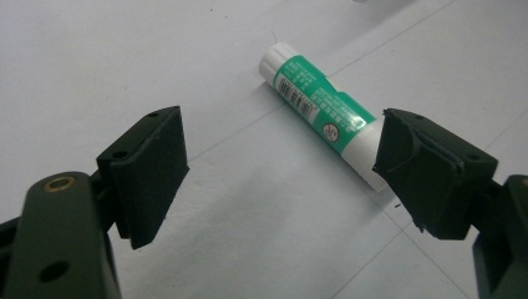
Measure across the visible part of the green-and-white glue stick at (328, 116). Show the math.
Physical size ~ 2.3 cm
Edge pixels: (315, 130), (349, 96)
Apparent size = sqrt((349 - 315)**2 + (130 - 96)**2) = 48 px
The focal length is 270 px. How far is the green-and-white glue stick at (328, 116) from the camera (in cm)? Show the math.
Depth = focal length * physical size / apparent size = 270 * 2.3 / 48 = 12.9 cm
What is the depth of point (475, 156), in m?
0.070
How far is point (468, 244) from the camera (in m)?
0.123
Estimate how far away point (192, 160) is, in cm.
14.3
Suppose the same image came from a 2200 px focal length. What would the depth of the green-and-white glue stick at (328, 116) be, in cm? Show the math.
Depth = focal length * physical size / apparent size = 2200 * 2.3 / 48 = 105.4 cm
